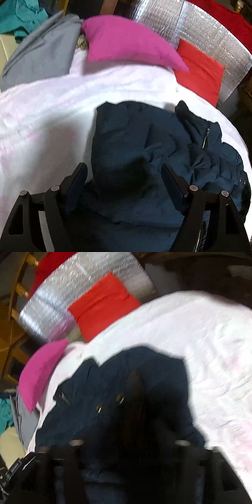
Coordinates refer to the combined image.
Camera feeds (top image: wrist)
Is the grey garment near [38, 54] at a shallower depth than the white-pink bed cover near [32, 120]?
no
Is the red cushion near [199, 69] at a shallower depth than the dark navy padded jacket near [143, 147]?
no
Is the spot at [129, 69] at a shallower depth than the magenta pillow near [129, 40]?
no
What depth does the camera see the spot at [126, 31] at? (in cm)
Looks like 28.5 cm.
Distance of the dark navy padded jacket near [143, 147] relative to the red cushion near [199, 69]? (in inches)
It's about 26.8 in.
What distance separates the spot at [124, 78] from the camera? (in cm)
Close to 36.9 cm.
